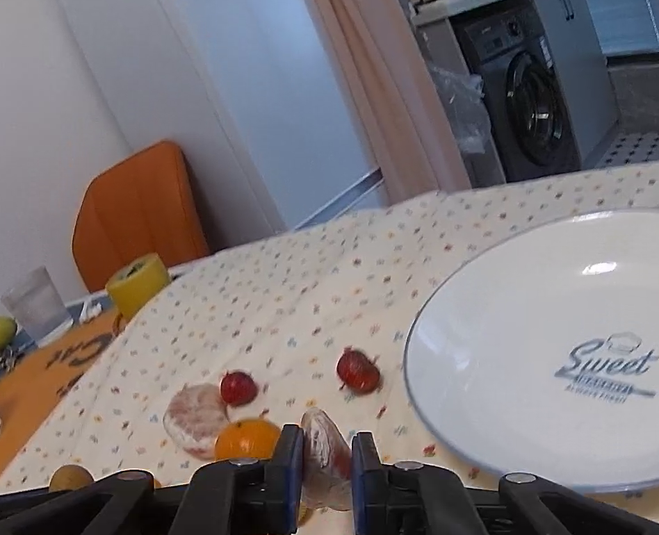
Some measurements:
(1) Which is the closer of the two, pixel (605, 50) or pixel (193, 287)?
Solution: Pixel (193, 287).
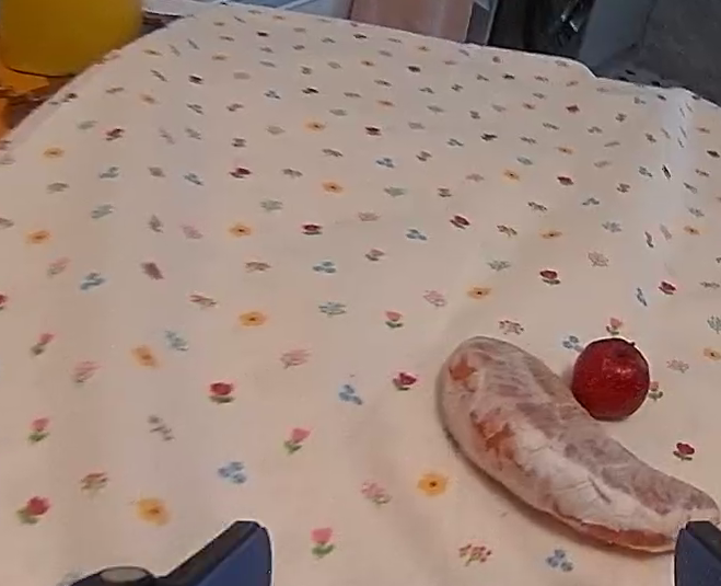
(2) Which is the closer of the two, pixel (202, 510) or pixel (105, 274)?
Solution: Pixel (202, 510).
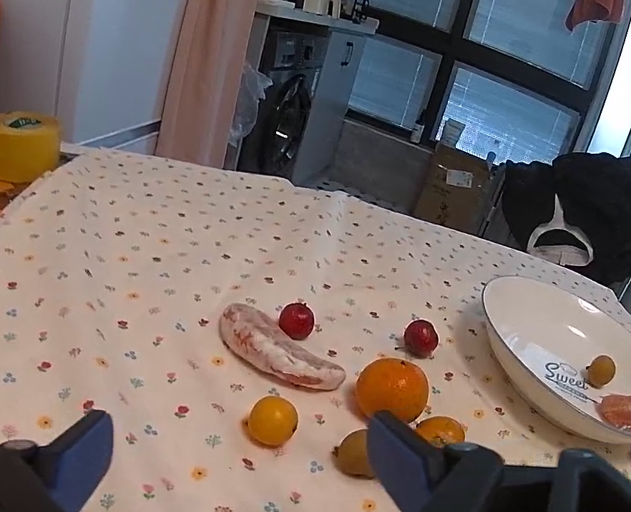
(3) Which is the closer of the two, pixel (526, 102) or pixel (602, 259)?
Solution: Pixel (602, 259).
